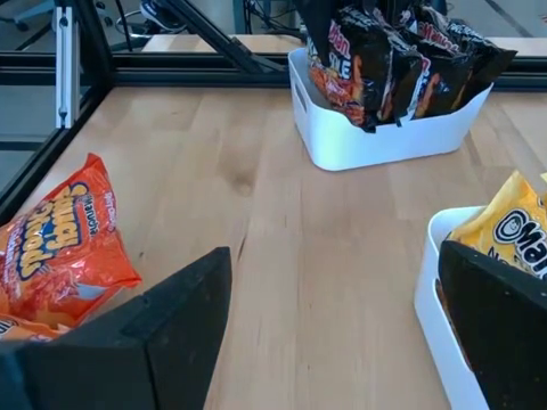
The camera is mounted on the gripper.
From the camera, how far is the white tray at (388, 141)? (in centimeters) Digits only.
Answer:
37.3
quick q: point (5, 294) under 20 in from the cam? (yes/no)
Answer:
Yes
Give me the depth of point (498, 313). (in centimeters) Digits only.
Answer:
7.5
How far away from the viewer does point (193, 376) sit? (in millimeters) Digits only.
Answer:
77
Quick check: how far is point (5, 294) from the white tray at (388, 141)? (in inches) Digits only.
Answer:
13.5
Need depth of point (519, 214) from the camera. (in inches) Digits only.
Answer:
8.2
